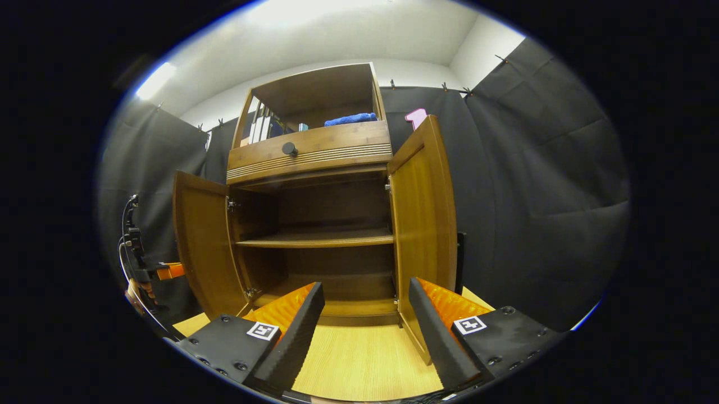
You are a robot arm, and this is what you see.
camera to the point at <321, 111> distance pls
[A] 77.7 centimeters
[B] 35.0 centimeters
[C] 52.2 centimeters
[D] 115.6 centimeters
A
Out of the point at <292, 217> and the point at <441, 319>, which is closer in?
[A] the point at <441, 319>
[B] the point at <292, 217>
A
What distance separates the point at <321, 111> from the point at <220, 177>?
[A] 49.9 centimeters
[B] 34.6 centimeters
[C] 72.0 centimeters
C
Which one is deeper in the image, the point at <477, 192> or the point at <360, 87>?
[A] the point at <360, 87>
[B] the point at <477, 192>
B
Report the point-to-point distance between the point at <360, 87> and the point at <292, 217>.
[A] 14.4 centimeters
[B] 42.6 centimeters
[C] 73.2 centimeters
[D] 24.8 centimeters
C
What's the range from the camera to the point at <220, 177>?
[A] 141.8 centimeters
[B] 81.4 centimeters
B
